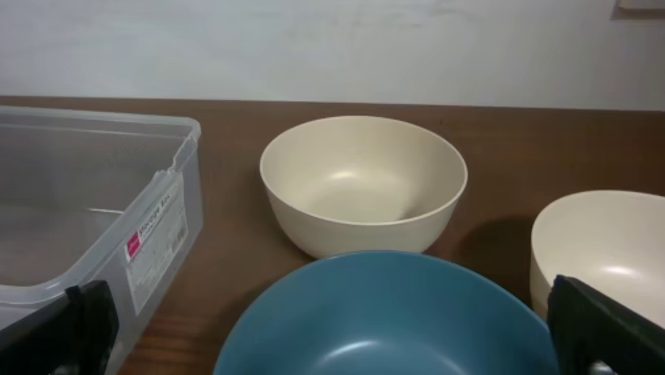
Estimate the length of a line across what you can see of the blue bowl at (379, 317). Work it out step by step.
Actual size ≈ 15.2 cm
Edge pixels: (241, 318), (538, 318)
Size in pixels = 538 - 241 = 297 px
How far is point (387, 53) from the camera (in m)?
0.599
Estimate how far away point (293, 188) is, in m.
0.401
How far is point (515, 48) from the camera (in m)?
0.584
